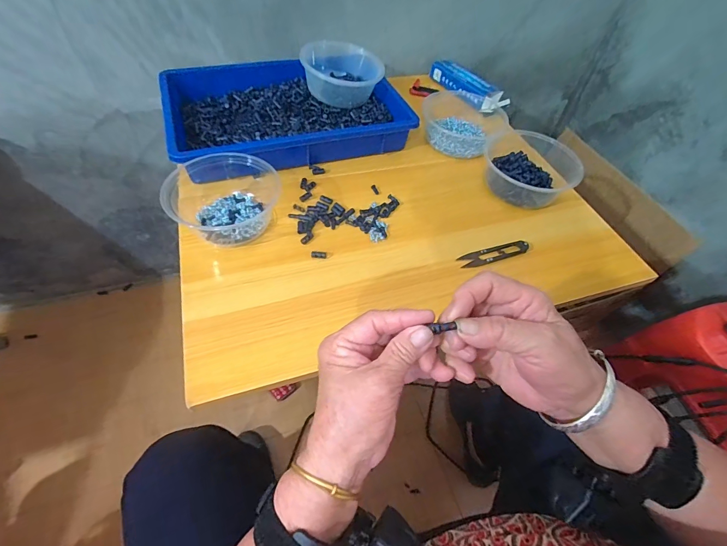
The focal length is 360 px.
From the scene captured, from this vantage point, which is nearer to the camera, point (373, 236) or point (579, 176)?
point (373, 236)

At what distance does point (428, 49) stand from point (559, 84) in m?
0.42

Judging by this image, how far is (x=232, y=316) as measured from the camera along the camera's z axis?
392 mm

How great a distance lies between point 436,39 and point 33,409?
1.21m

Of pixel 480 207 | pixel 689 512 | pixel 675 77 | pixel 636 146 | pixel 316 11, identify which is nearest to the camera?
pixel 689 512

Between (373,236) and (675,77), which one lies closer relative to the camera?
(373,236)

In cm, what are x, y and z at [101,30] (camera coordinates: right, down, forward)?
(-42.8, -39.6, 58.2)

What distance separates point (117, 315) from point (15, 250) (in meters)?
0.27

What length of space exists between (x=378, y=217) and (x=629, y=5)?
2.698 ft

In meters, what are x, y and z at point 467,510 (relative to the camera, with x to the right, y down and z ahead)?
(0.217, 0.496, 0.744)

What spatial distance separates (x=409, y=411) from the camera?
32.46 inches

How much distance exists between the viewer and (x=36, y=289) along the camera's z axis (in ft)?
3.04

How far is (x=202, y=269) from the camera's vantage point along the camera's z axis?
0.42 metres

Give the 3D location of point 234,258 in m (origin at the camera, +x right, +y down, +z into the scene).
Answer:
(-0.158, -0.018, 0.438)

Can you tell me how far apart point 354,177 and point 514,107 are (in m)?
0.64

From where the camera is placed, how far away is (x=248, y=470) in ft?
1.37

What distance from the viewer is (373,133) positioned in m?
0.56

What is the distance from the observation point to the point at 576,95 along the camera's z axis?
95.5cm

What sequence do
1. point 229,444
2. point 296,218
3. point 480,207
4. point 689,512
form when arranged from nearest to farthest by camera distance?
1. point 689,512
2. point 229,444
3. point 296,218
4. point 480,207

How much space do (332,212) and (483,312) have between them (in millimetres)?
299

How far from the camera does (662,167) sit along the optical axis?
0.82 metres

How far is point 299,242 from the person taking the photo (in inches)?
18.27
